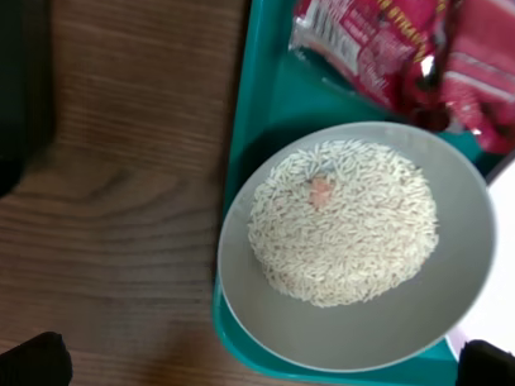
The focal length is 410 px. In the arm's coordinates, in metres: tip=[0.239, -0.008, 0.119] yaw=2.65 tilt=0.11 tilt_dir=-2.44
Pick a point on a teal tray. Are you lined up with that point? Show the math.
Teal tray: at (292, 105)
Going straight down, the gripper lands at: (253, 201)
Offset right in the image ≈ 0.018 m
Offset up in the image ≈ 0.044 m
Image right, in the arm's axes = (cos(yaw), sin(yaw)) = (cos(2.65), sin(2.65)) = (-0.882, 0.472)
Image up, in the arm's axes = (-sin(yaw), cos(yaw)) = (-0.472, -0.882)
Move = offset right · image right + offset up · image up = 0.018 · (-0.882, 0.472) + 0.044 · (-0.472, -0.882) = (-0.037, -0.030) m
Target = tip + move = (0.239, -0.008) + (-0.037, -0.030) = (0.202, -0.038) m
Distance to move = √((-0.037)² + (-0.030)²) = 0.048 m
Lined up (within 0.02 m)? 0.048 ≥ 0.02, so no
